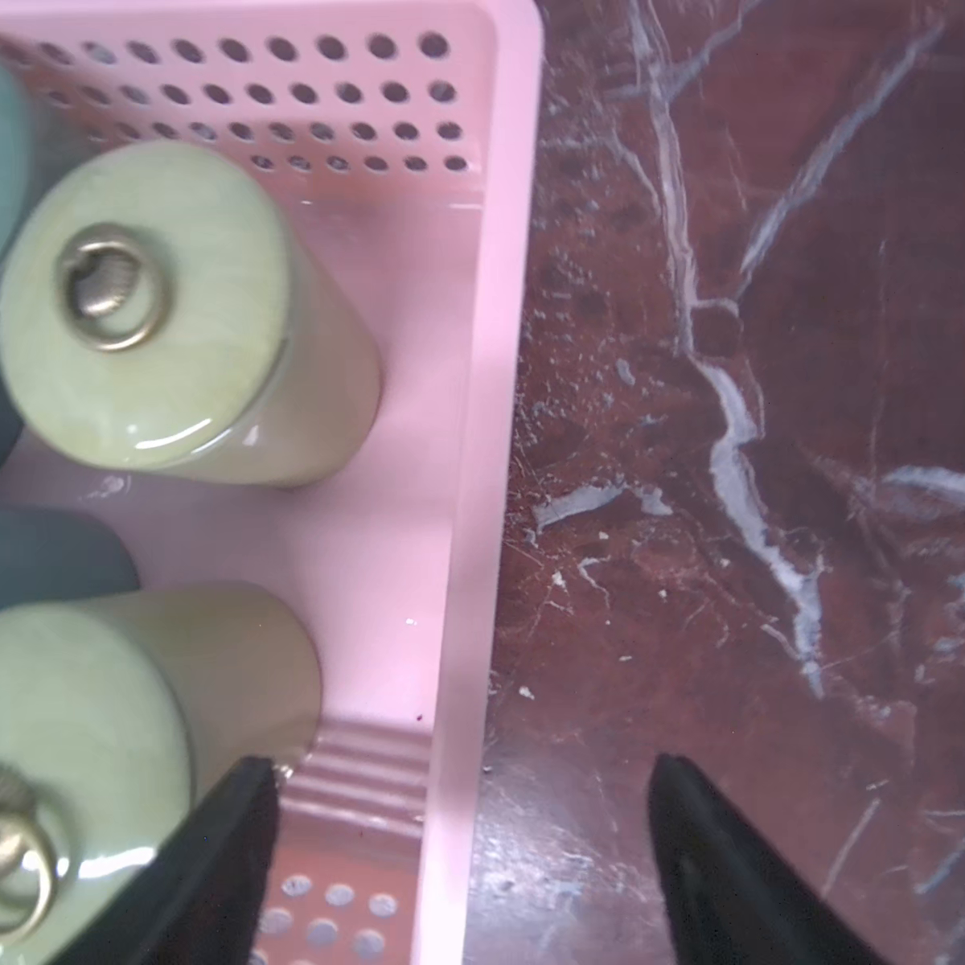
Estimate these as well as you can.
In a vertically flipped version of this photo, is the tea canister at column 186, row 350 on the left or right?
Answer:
left
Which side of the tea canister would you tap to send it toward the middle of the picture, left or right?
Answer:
left
